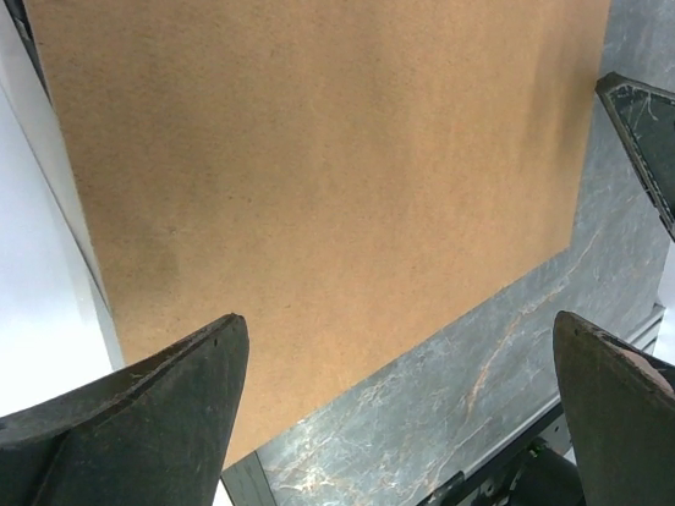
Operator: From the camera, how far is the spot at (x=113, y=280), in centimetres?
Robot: 16.1 cm
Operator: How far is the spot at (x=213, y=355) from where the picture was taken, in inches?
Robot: 5.0 in
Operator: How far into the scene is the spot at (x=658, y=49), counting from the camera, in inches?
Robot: 14.2 in
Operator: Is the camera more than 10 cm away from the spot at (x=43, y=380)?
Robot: yes
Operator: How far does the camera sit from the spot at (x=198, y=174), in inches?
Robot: 6.6 in
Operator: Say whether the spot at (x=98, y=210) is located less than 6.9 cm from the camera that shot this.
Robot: no
